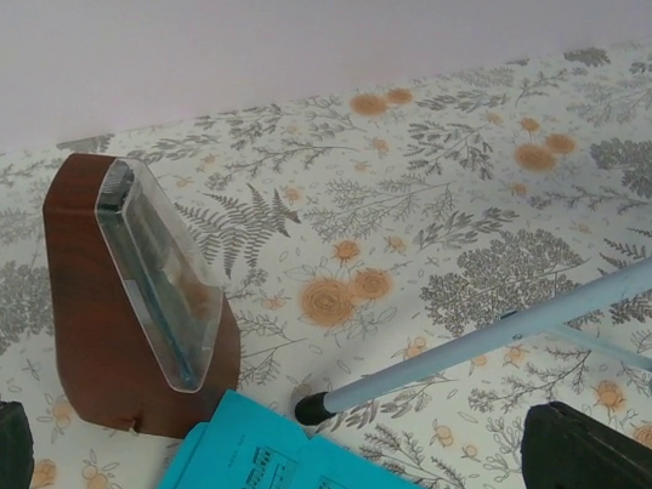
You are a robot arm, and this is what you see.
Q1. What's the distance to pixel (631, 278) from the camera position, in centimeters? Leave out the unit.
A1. 26.0

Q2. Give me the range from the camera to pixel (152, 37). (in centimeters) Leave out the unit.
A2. 47.6

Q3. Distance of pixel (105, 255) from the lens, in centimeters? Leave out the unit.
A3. 23.0

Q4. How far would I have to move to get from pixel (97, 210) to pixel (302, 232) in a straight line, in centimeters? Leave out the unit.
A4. 26.8

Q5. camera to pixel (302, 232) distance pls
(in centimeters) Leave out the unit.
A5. 47.1

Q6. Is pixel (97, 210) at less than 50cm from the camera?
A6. yes

